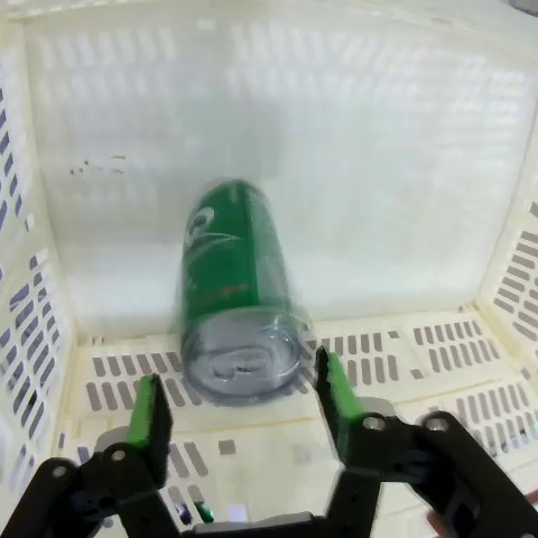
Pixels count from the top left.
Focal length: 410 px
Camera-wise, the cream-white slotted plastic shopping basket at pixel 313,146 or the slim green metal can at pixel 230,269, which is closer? slim green metal can
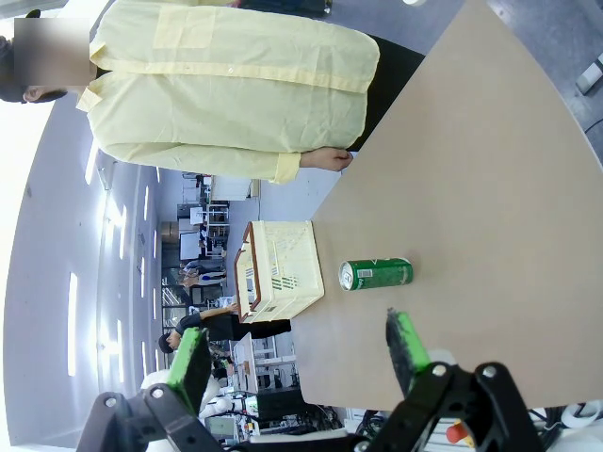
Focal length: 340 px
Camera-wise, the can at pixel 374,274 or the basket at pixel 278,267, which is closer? can
